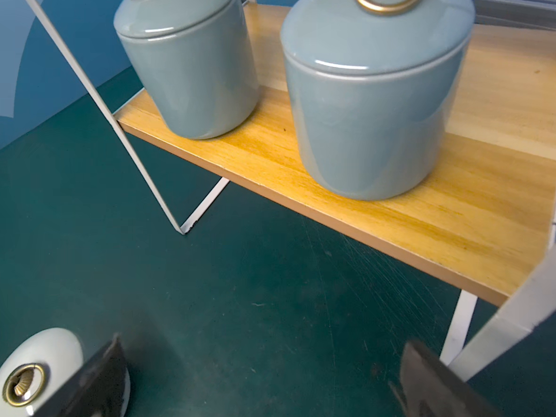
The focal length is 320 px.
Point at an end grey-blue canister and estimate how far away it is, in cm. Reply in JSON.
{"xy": [377, 29], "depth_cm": 11.4}
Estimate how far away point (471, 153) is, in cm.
17.6
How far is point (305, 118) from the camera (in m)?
0.15
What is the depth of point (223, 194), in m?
0.42
